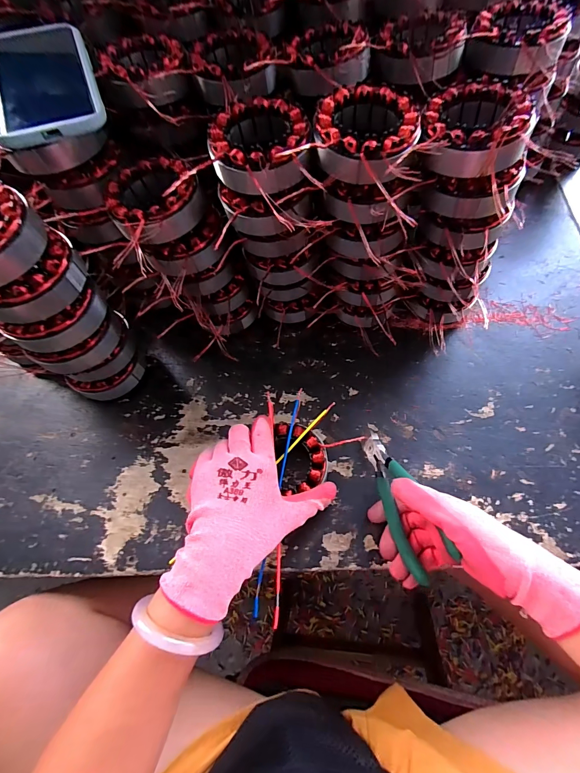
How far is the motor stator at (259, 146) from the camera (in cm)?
29.4
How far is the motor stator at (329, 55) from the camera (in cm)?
34.0
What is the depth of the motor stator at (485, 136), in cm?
28.1
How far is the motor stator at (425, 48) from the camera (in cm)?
34.1
